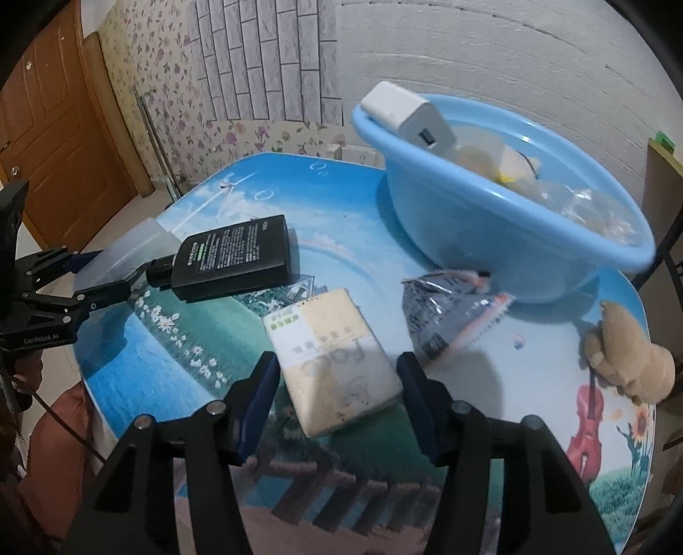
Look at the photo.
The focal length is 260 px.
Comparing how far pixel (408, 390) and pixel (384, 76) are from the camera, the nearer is pixel (408, 390).
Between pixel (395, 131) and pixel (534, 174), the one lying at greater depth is pixel (534, 174).
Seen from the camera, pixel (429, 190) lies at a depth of 12 cm.
